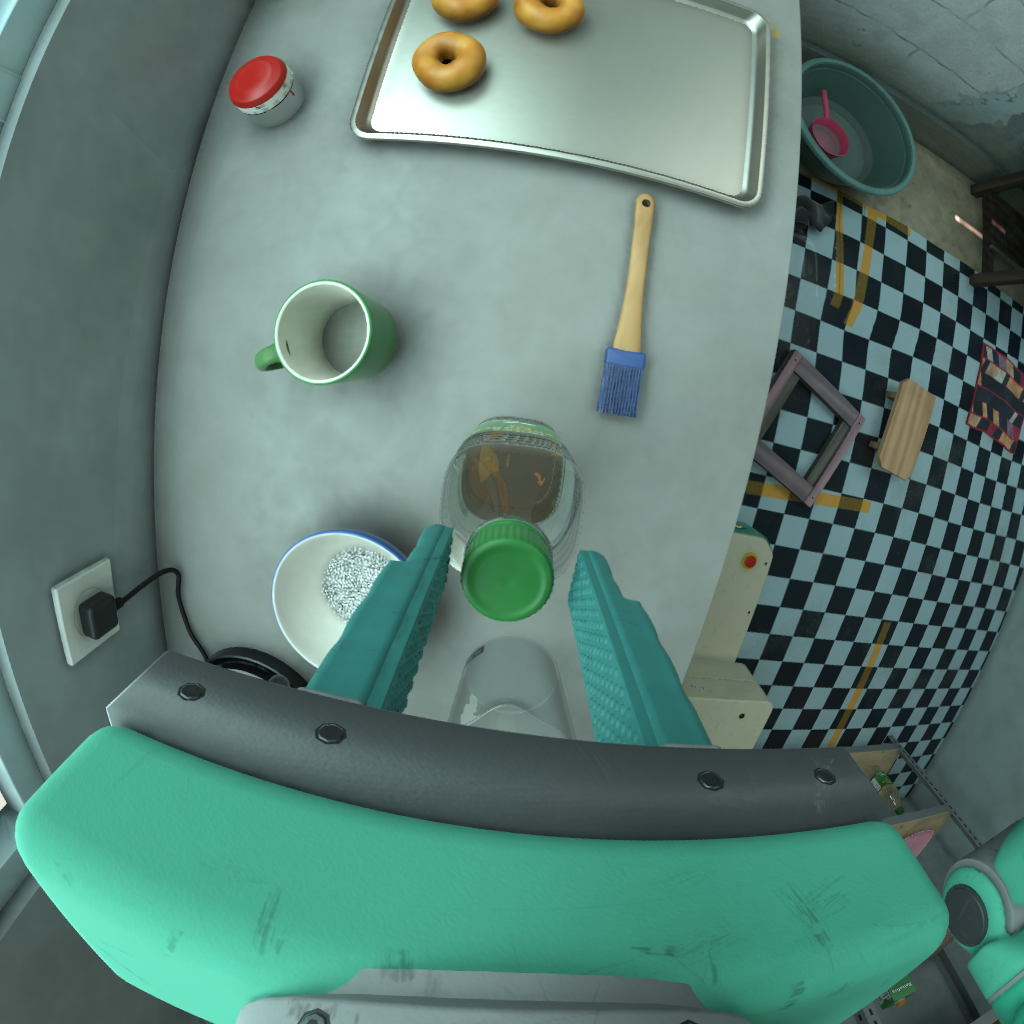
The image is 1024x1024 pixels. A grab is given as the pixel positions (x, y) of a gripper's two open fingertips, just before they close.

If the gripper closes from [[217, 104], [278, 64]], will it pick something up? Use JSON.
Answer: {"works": false, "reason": "blocked"}

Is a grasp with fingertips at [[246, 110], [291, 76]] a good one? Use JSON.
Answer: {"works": false, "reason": "too_narrow"}

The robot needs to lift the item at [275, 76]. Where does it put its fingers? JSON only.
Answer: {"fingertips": [[236, 120], [300, 64]]}

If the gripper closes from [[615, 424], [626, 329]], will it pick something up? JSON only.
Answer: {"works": false, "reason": "finger_hits_object"}

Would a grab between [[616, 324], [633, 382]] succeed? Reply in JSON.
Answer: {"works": false, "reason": "too_narrow"}

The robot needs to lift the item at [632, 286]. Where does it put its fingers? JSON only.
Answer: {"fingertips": [[600, 297], [664, 305]]}

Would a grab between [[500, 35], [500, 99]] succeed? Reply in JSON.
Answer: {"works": false, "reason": "misses"}

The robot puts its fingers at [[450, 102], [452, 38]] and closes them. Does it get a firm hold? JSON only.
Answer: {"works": true}

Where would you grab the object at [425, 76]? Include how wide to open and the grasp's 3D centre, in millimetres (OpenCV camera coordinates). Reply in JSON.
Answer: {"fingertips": [[405, 79], [497, 60]], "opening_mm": 88, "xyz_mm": [-57, -417, 345]}

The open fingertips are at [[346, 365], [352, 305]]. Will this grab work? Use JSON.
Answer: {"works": false, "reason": "too_narrow"}

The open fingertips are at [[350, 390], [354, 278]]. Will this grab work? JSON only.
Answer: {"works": true}

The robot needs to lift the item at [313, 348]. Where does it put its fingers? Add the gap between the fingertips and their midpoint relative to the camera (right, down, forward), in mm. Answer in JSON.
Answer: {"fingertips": [[349, 387], [372, 291]], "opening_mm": 90, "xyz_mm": [-137, -156, 425]}

